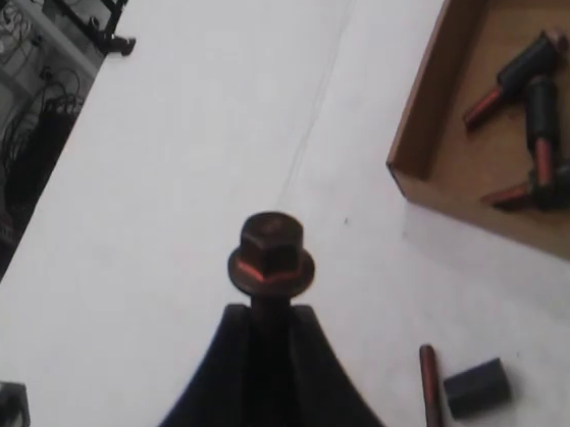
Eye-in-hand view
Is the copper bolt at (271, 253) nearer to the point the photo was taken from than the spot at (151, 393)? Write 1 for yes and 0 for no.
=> 1
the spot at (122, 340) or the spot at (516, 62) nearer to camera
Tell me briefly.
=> It's the spot at (516, 62).
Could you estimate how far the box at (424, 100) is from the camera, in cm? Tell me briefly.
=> Depth: 35.3 cm.
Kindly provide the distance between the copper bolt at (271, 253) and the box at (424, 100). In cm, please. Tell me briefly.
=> Somewhere around 28.9 cm.
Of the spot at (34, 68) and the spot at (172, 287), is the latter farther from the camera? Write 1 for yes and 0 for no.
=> 0
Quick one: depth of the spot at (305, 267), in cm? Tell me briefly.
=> That's 10.1 cm.
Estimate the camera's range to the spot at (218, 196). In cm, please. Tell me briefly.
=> About 46.6 cm.
